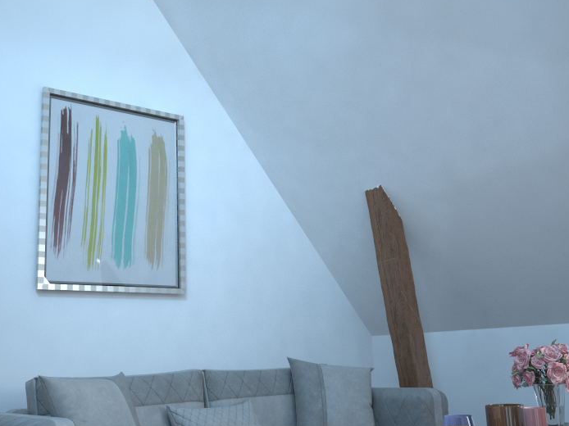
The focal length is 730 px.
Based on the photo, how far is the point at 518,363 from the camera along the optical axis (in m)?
2.68

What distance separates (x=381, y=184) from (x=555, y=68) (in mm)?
1416

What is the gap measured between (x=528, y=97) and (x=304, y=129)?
153cm

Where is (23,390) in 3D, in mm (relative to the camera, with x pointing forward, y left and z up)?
(3878, 1397, -949)

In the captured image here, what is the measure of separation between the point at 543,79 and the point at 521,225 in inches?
37.8

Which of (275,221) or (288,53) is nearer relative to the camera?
(288,53)

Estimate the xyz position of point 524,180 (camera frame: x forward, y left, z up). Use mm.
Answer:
(4057, -1329, 180)

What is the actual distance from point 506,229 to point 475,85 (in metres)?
0.94

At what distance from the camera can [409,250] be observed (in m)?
4.90

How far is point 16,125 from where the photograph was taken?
4107 mm

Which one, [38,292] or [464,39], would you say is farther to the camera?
[38,292]

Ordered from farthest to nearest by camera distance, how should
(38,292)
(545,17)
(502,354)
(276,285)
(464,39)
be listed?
1. (276,285)
2. (502,354)
3. (38,292)
4. (464,39)
5. (545,17)

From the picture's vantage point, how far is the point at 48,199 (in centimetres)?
412

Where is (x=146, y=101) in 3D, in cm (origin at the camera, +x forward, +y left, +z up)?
(470, 90, 72)

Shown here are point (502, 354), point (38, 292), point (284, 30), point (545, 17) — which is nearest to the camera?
point (545, 17)

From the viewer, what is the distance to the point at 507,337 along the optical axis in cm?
479

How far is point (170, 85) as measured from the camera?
4.86 metres

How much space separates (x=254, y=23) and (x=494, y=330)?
2544 mm

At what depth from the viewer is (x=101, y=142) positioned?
4.40m

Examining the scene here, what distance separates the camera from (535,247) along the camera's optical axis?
429 centimetres

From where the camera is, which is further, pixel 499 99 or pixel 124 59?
pixel 124 59

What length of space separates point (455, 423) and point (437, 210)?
2261 millimetres

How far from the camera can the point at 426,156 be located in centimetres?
435
